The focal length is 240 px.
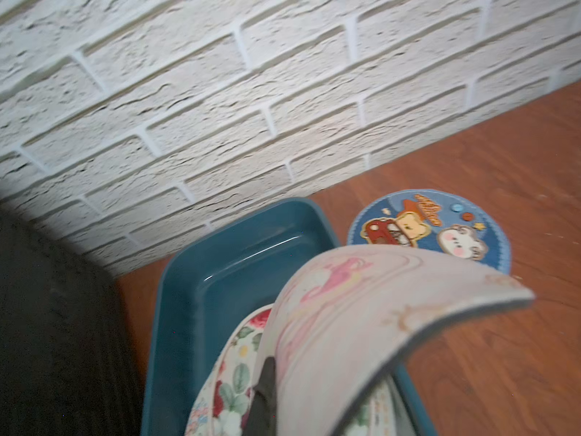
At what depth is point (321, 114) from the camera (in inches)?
14.74

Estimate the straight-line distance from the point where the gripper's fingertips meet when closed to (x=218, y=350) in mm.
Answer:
275

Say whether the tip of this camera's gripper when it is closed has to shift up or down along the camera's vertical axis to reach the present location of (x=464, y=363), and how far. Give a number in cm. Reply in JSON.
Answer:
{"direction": "down", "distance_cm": 8.3}

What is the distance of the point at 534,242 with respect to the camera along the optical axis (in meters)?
0.291

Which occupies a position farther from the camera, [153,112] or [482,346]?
[153,112]

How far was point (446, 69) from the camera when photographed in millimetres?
369

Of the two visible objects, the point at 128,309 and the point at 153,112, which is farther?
the point at 128,309

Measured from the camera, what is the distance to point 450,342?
26.0 cm

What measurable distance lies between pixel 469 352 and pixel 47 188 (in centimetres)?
57.6

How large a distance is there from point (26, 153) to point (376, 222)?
0.490 meters

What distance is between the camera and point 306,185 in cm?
45.3

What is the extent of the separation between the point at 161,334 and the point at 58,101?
291 mm

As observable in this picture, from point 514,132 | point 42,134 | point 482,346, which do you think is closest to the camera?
point 482,346

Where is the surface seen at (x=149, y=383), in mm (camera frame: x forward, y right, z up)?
(256, -153, -168)

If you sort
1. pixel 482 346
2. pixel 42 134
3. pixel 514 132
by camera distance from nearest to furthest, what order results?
pixel 482 346 → pixel 42 134 → pixel 514 132

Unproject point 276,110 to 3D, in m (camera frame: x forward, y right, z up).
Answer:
(0.357, -0.021, 0.145)

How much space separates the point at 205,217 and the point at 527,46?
0.562 m

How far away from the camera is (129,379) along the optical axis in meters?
0.306

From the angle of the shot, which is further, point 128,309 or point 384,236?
point 128,309

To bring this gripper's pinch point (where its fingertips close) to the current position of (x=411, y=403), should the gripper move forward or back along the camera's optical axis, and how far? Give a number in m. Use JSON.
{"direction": "forward", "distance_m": 0.095}

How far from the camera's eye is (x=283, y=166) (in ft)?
1.378

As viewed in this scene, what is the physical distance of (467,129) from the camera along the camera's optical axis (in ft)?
1.399

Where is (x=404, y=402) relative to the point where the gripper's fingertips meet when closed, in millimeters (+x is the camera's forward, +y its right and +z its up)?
(108, 97, -91)

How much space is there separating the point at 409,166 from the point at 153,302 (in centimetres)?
49.0

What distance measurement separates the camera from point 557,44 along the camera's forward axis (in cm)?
37.9

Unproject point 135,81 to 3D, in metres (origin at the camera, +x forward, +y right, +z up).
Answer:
(0.290, -0.187, 0.153)

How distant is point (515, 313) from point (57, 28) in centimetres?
54.6
